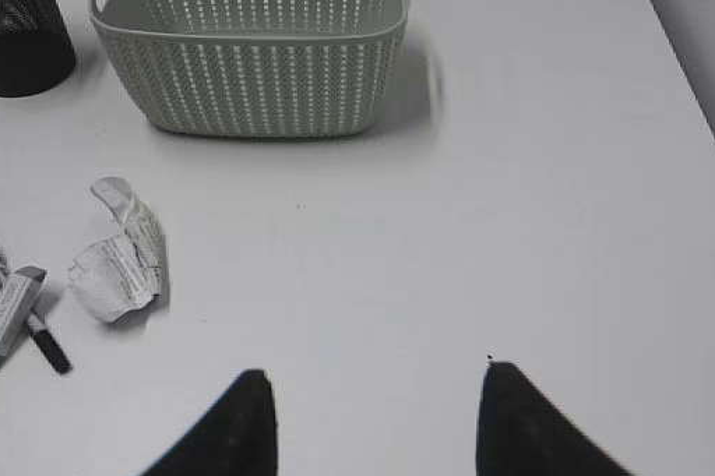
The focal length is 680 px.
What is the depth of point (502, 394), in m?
0.105
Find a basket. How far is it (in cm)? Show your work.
Position in the image: (222, 50)
Edges: (106, 51), (398, 51)
Size in pixels = 398 - 106 = 292 px
Real size ≈ 18.3 cm
Distance = focal length * real size / size in pixels = 680 * 18.3 / 292 = 42.6 cm
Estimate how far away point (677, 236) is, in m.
0.442
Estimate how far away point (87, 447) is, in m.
0.344
